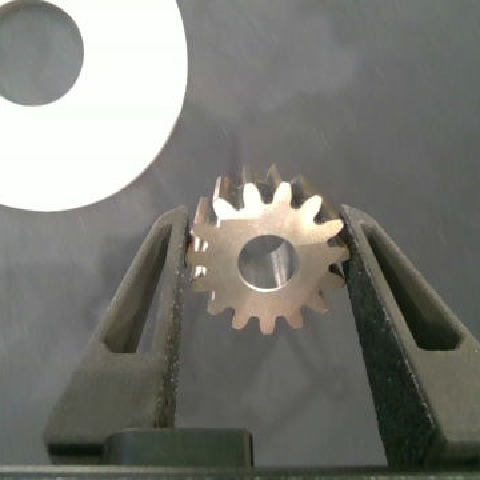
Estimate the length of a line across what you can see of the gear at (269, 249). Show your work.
Physical size: about 3.6 cm
Edges: (194, 236), (338, 262)
Size in the image = sqrt((338 - 194)^2 + (262 - 236)^2) = 146 px
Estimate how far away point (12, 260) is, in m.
0.226
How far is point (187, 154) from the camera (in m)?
0.218
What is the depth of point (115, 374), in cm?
7.1
